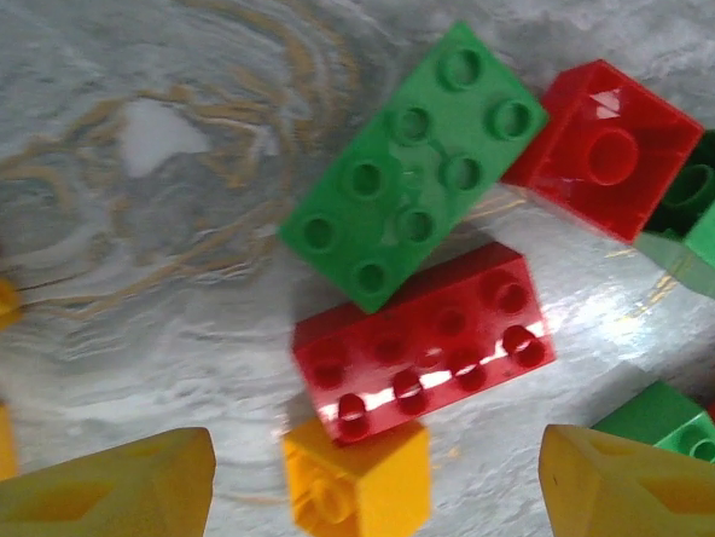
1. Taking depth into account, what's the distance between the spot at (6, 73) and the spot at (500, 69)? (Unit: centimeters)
Straight line: 11.8 centimeters.
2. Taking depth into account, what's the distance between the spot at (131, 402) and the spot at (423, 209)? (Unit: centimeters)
Straight line: 10.2 centimeters.
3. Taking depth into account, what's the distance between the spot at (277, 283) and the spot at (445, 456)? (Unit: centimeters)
Straight line: 7.8 centimeters.
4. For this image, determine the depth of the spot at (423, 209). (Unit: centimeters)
The depth is 10.9 centimeters.
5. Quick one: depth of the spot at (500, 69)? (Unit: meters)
About 0.105 meters.
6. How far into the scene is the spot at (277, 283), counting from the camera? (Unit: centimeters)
Looks like 13.4 centimeters.
